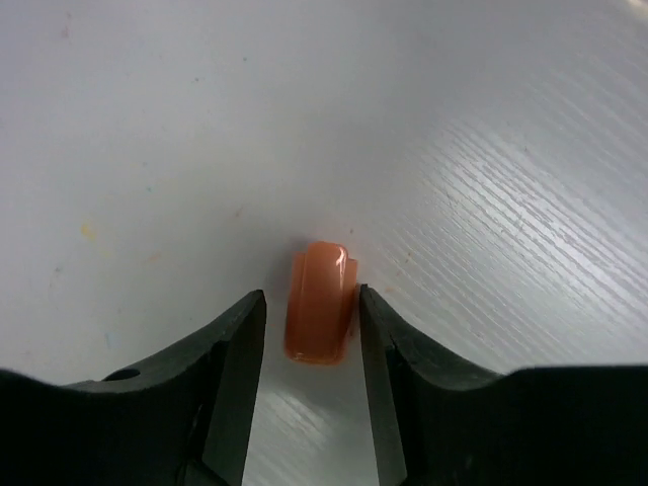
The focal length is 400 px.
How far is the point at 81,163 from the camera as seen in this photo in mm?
159

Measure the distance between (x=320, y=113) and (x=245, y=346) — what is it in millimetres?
88

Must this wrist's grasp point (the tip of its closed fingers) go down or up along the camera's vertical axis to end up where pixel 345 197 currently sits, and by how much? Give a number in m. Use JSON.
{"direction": "up", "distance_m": 0.037}

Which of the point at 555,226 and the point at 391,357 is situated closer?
the point at 391,357

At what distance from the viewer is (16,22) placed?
159mm

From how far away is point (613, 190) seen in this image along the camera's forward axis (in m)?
0.136

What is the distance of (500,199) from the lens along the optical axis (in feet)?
0.462

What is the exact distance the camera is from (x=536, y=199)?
140 mm

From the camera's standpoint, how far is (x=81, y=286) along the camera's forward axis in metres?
0.161

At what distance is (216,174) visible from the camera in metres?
0.153

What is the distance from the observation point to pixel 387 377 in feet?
0.248

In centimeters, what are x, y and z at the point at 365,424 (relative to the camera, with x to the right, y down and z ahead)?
(1.5, 6.7, 15.0)

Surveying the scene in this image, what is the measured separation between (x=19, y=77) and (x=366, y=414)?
19.2cm

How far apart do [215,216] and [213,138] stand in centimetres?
3.0

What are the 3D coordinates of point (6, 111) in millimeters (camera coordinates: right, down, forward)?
(-130, -55, 161)

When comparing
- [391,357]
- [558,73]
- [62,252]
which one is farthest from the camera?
[62,252]

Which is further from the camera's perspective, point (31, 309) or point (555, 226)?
point (31, 309)

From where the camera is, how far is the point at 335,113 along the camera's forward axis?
14.6cm

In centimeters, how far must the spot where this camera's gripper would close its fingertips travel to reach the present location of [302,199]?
3.7

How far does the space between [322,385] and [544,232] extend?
0.098 m

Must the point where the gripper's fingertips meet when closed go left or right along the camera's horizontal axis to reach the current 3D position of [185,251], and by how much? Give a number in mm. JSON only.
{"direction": "left", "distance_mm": 49}

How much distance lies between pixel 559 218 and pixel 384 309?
0.074 meters

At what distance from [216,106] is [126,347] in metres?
0.102

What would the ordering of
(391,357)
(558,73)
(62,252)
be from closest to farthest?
(391,357) < (558,73) < (62,252)

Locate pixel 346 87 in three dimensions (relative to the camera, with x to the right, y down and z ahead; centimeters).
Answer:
(0.8, -5.8, 14.5)

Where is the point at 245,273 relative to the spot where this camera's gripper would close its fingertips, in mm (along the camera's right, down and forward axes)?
(-25, -9, 4)
